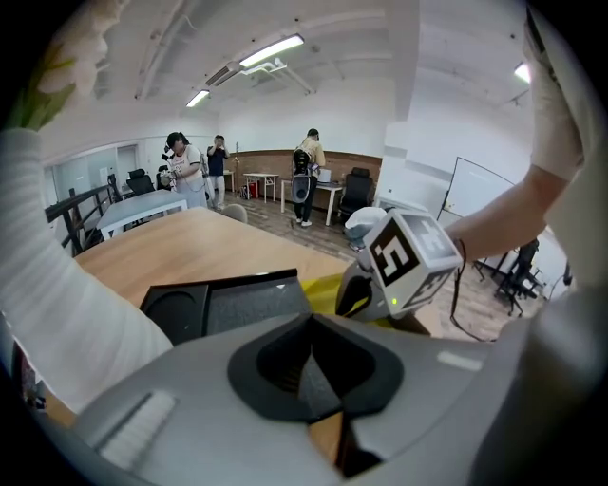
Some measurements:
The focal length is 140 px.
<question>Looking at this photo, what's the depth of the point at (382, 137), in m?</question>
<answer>2.19 meters</answer>
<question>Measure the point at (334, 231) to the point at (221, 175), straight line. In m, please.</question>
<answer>2.85 meters</answer>
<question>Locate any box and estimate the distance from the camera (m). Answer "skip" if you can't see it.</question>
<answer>(228, 303), 0.18 meters</answer>
